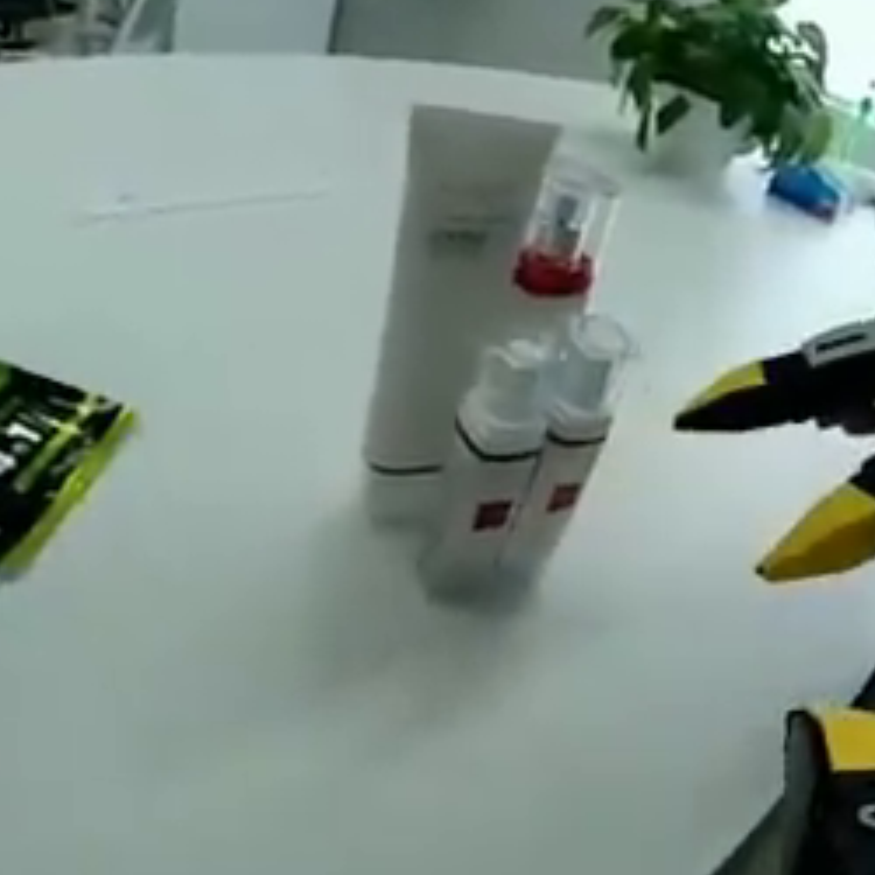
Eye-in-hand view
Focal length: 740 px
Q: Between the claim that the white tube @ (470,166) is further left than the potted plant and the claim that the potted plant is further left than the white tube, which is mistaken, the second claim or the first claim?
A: the second claim
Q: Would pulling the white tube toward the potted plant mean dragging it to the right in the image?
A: yes
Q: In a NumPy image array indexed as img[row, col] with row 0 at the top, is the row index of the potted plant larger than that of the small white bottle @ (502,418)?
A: no
